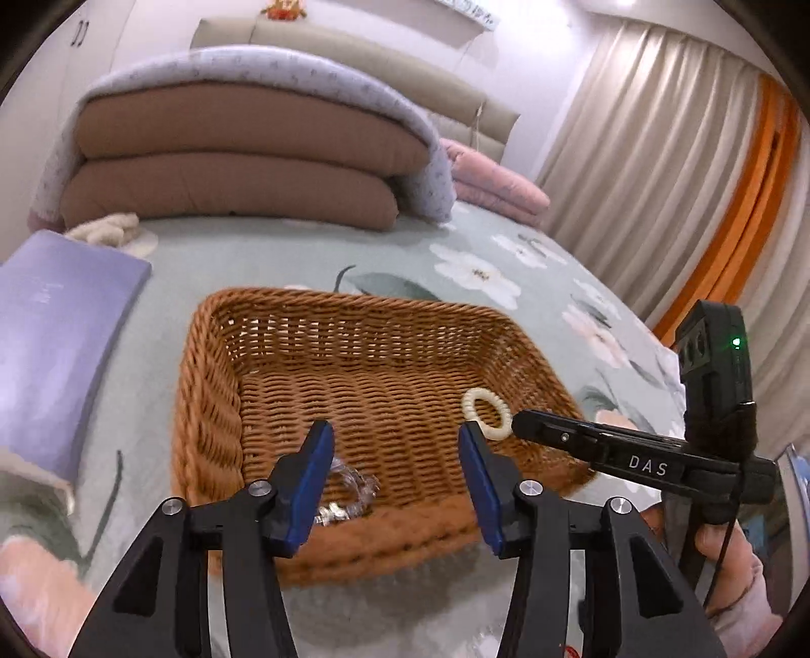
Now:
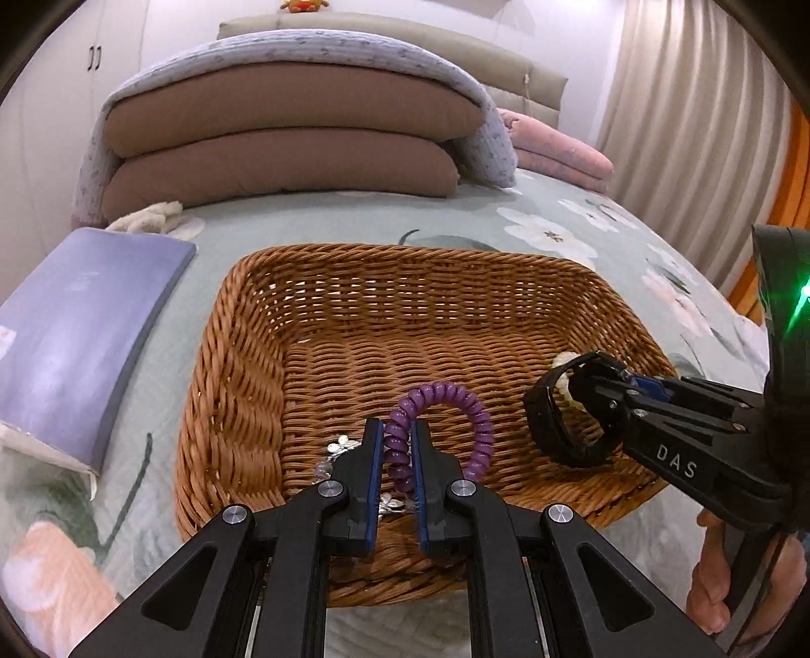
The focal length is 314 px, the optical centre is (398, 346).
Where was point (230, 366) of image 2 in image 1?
[206, 398]
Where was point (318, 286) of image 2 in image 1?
[269, 325]
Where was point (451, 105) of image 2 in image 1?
[401, 143]
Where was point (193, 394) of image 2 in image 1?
[179, 422]
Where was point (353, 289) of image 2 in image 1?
[299, 329]
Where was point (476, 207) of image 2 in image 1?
[410, 243]
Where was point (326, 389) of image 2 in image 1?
[277, 417]
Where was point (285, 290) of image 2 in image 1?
[241, 326]
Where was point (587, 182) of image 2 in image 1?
[522, 216]
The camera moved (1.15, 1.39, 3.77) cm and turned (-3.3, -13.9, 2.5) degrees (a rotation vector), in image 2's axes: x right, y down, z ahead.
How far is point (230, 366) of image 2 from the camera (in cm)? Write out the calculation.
In image 1: (206, 398)
Lens distortion: too large to triangulate
Estimated depth: about 12.8 cm
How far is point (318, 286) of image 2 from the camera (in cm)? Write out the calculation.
In image 1: (269, 325)
Lens distortion: too large to triangulate
Estimated depth: about 19.8 cm
